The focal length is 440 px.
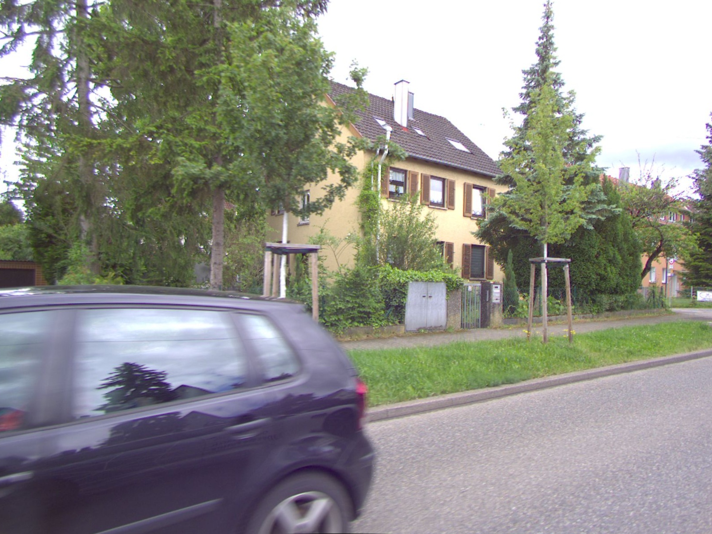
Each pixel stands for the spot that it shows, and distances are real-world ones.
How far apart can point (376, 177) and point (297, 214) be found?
12368mm

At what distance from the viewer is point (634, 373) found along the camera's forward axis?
23.6 feet

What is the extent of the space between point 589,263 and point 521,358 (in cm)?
1000

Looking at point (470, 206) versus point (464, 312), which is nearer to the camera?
point (464, 312)

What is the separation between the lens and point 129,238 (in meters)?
10.1

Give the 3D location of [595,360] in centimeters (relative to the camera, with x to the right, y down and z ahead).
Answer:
(408, 154, 762)

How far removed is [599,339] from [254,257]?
11.3 meters

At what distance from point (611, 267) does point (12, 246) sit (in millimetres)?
39437

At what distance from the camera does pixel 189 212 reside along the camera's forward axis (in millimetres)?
9324

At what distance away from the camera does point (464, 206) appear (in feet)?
69.8

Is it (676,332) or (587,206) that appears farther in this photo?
(587,206)

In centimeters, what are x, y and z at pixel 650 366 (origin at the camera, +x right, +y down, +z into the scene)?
(512, 167, 781)

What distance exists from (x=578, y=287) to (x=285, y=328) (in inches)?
578

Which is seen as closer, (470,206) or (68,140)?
(68,140)

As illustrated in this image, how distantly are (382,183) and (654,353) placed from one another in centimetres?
1176

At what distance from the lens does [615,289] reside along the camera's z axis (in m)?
16.4

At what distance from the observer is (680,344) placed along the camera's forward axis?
31.6 ft

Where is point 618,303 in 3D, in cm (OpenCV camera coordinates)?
(1002, 134, 1713)

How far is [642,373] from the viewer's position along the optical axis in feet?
23.5

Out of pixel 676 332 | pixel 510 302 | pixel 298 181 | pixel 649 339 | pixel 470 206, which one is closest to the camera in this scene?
pixel 298 181

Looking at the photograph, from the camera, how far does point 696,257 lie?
106 ft

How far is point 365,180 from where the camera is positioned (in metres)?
17.5

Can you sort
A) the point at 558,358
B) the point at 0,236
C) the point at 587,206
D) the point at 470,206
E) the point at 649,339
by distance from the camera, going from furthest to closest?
the point at 0,236, the point at 470,206, the point at 587,206, the point at 649,339, the point at 558,358
